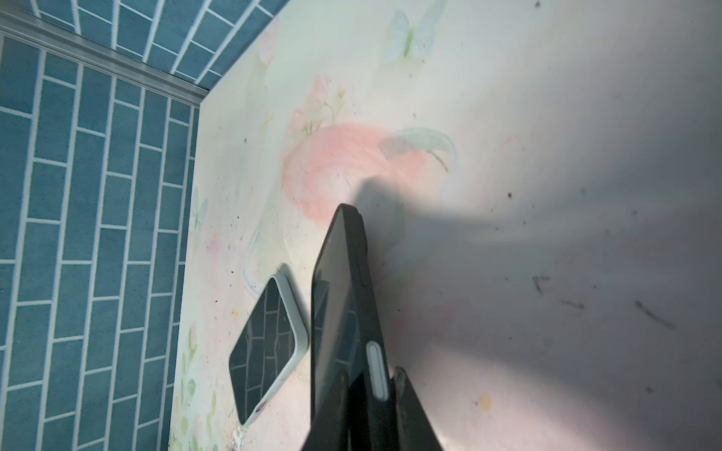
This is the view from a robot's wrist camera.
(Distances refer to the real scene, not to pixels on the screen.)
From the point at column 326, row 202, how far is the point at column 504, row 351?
roughly 147 millimetres

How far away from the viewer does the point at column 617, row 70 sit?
roughly 91 millimetres

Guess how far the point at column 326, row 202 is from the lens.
roughly 201 millimetres

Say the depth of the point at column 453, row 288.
roughly 126 millimetres

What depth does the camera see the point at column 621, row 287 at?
roughly 86 millimetres

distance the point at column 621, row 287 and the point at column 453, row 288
roughly 59 millimetres

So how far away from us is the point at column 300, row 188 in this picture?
roughly 231 millimetres

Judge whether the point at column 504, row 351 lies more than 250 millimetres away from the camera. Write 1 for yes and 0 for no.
0

